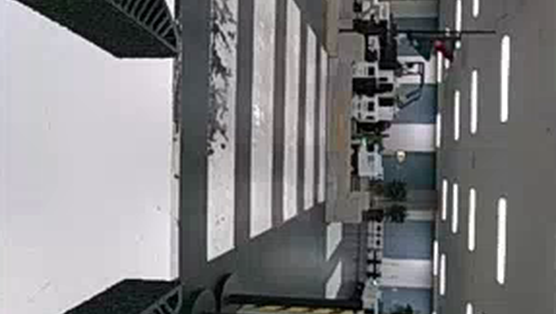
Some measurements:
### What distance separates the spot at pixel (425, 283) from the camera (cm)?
Roughly 1161.9 centimeters from the viewpoint.

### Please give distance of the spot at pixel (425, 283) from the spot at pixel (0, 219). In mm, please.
I'd say 12640 millimeters.

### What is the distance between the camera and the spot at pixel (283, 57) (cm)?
It's about 403.1 centimeters away.

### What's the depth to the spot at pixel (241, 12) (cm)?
It's about 295.3 centimeters away.

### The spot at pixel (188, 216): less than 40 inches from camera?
nope

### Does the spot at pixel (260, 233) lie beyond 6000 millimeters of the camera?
nope

